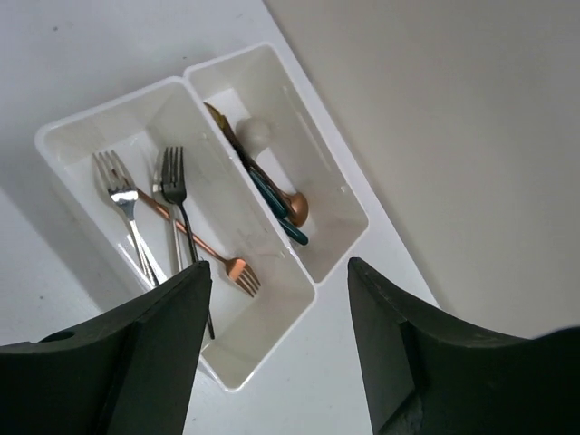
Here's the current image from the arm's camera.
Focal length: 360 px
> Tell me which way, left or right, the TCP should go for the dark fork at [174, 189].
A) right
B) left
B) left
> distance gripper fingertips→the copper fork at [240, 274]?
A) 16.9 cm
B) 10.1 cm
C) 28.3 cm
C) 28.3 cm
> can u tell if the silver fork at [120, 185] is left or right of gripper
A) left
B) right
A) left
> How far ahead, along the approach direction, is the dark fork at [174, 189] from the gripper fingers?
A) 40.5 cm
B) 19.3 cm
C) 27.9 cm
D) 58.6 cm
B) 19.3 cm
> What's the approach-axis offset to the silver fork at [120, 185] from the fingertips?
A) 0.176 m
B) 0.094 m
A) 0.176 m
